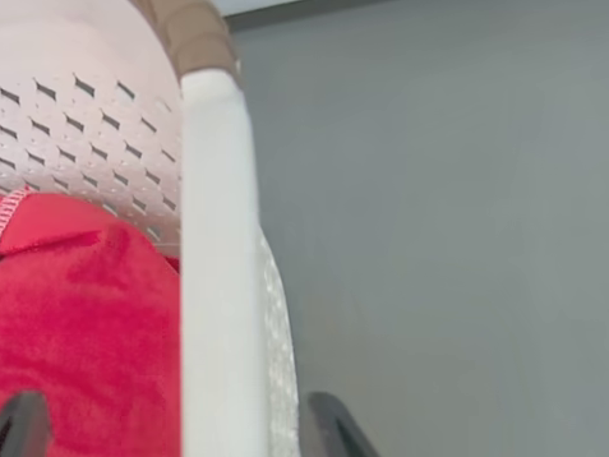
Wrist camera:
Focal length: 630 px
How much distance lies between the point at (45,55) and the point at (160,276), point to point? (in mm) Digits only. 75
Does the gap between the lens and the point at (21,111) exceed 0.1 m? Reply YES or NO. YES
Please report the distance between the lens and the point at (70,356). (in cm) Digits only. 18.3
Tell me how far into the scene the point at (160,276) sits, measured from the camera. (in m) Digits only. 0.196
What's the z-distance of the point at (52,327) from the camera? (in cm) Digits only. 18.2
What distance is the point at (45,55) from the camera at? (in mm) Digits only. 157
